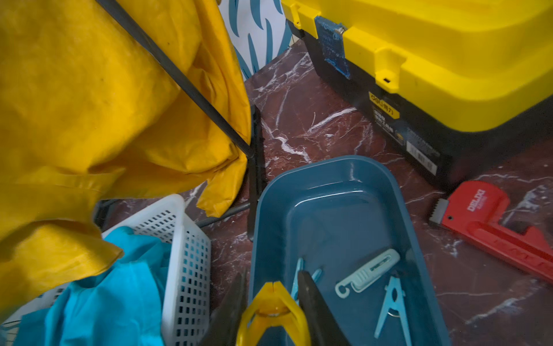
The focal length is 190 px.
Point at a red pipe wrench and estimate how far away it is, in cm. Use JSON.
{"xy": [494, 227], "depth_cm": 17.6}
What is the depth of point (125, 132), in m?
0.211
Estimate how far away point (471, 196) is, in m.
0.192
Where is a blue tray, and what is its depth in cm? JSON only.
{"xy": [329, 167], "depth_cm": 24.6}
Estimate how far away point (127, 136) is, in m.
0.212
